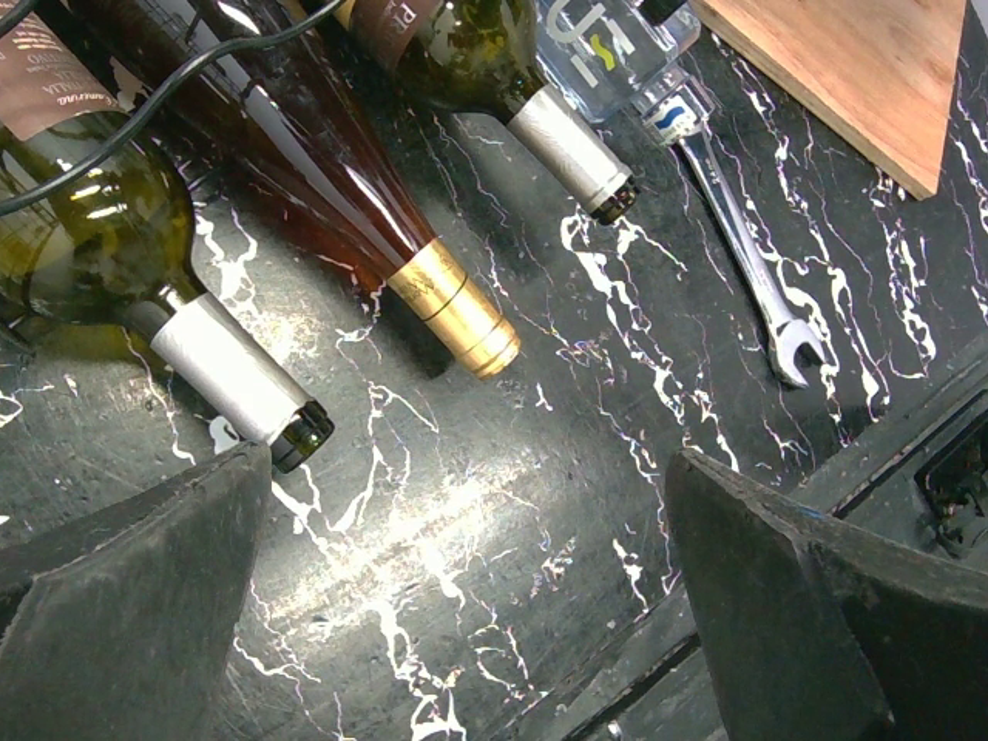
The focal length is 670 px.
If you listed the objects in the order a Hebrew reader scans a line, which comes first, the gold-capped dark bottle located at 451,309 or the green bottle located at 81,232? the gold-capped dark bottle
In the unaltered camera image, is the green bottle located at 81,232 to the left or right of the gripper? left
